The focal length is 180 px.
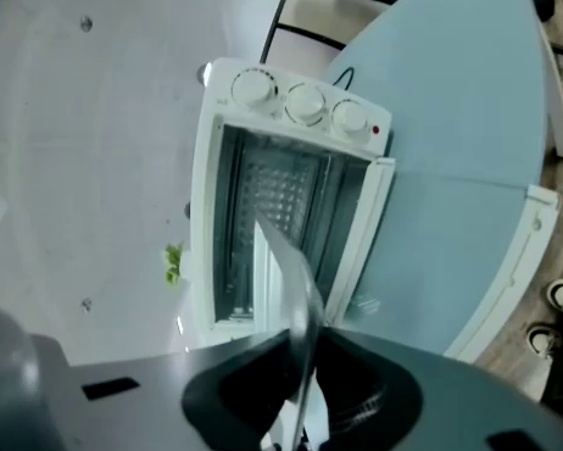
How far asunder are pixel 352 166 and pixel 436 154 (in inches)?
5.69

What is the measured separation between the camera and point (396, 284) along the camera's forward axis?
0.211 meters

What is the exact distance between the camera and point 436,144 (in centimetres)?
17.2

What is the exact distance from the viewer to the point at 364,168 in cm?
28.2

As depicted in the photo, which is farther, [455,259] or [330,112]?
[330,112]

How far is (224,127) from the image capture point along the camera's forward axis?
21.1 cm

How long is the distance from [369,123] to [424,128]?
0.253 feet

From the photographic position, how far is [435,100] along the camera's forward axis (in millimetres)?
170

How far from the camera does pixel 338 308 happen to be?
29.9cm

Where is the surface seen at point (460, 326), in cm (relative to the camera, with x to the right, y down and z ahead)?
(17.5, 10.0, 11.6)

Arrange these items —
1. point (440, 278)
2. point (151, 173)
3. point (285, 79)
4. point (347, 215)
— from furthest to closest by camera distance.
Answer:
point (151, 173) > point (347, 215) > point (285, 79) > point (440, 278)

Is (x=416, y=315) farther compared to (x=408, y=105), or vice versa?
(x=408, y=105)

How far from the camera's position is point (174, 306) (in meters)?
3.184

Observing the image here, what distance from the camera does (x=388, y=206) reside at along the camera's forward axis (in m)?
0.250

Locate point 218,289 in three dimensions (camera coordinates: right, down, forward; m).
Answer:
(-0.117, 0.115, 0.322)

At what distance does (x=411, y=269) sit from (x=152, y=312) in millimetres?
3915

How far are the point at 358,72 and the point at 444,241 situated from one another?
465 millimetres

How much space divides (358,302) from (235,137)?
0.326 meters

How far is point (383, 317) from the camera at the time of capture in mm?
221

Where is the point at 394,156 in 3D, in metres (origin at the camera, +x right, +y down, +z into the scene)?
(0.172, -0.111, 0.246)

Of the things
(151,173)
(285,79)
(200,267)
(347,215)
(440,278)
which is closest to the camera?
(440,278)

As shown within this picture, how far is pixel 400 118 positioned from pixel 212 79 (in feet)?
0.896
